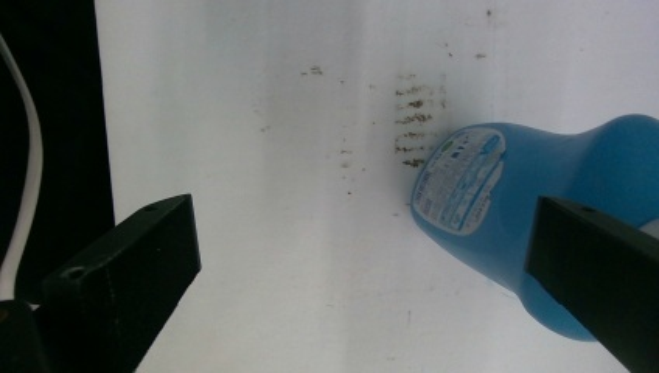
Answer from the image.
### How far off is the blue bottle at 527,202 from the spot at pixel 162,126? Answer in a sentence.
Measured in 3D, the distance from the spot at pixel 162,126 to the blue bottle at 527,202 is 24.7 centimetres.

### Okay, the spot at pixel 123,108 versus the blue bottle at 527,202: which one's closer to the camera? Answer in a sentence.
The nearer to the camera, of the spot at pixel 123,108 and the blue bottle at 527,202, is the blue bottle at 527,202.

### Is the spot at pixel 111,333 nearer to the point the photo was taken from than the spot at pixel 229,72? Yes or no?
yes

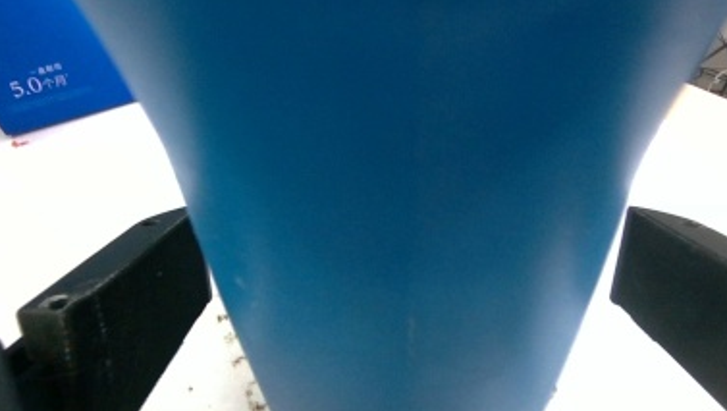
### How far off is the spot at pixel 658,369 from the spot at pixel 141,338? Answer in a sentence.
Measured in 3D, the distance from the spot at pixel 141,338 to the spot at pixel 658,369 is 16.6 centimetres.

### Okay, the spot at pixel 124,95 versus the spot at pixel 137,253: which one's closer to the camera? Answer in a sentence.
The nearer to the camera, of the spot at pixel 124,95 and the spot at pixel 137,253, is the spot at pixel 137,253.

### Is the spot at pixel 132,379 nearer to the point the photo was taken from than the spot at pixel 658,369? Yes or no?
yes

